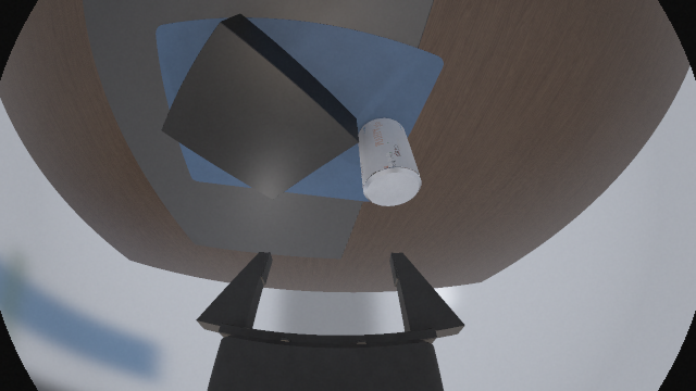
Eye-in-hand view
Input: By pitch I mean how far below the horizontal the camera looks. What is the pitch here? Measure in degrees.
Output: roughly 38°
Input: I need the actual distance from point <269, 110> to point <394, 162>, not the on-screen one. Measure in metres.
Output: roughly 0.16 meters
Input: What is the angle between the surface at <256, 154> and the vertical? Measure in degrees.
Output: roughly 90°
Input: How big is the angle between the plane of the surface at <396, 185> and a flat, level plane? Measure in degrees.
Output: roughly 0°
